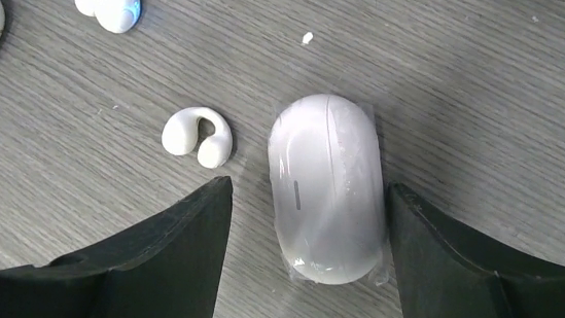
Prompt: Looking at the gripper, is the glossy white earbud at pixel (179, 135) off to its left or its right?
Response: Left.

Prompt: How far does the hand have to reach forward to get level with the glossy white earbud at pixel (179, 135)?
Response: 2.2 cm.

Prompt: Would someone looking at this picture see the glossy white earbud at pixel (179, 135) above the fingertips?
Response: Yes.

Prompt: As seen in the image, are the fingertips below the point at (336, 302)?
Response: No.

